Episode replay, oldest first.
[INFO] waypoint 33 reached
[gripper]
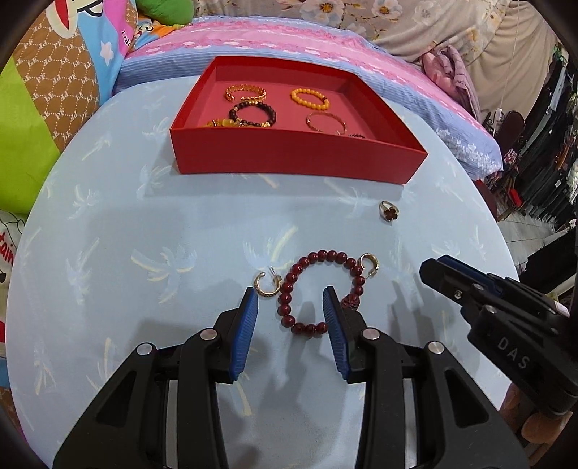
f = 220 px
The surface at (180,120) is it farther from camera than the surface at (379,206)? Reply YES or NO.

NO

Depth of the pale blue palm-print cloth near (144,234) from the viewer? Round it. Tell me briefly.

14 cm or so.

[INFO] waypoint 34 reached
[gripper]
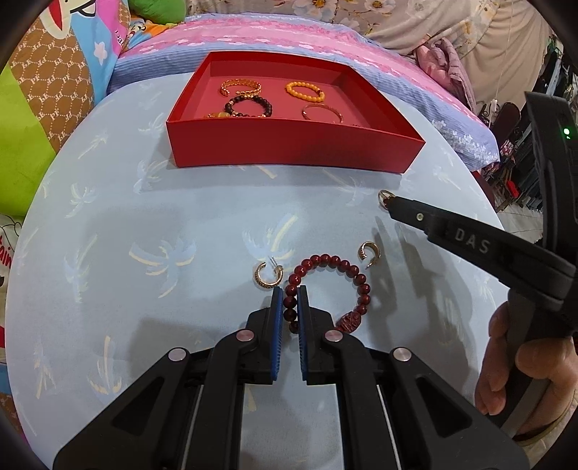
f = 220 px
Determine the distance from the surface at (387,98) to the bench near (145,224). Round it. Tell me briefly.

Somewhere around 49 cm.

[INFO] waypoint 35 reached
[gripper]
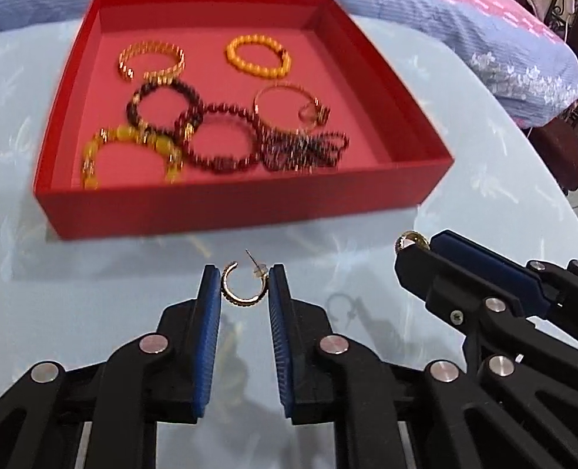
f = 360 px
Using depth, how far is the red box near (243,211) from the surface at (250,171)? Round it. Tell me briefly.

Around 5 cm.

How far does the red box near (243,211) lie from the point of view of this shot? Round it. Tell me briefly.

About 19 cm from the camera.

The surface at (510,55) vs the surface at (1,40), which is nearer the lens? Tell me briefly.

The surface at (1,40) is nearer the lens.

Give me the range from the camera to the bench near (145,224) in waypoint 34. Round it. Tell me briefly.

About 14 cm from the camera.

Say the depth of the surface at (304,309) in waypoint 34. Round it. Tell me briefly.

The depth is 10 cm.

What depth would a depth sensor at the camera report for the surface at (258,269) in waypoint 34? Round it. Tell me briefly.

It's roughly 14 cm from the lens.

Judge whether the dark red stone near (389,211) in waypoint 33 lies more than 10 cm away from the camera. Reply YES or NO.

YES

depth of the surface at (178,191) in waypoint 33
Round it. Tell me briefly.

I'd say 17 cm.

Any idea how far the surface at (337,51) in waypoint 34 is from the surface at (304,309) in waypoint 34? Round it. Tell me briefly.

approx 62 cm

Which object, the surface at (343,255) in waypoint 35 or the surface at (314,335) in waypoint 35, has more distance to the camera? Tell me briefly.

Probably the surface at (343,255) in waypoint 35.

